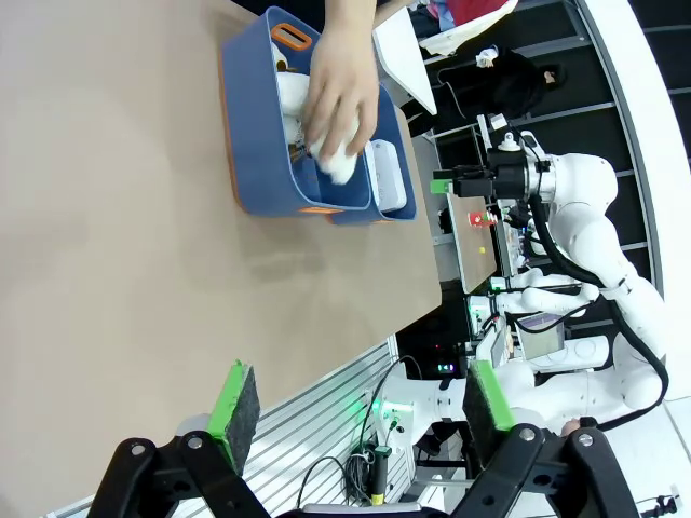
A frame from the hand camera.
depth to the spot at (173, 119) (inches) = 15
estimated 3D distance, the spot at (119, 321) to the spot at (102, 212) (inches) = 4
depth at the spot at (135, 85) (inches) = 14
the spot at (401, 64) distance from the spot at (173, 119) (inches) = 43
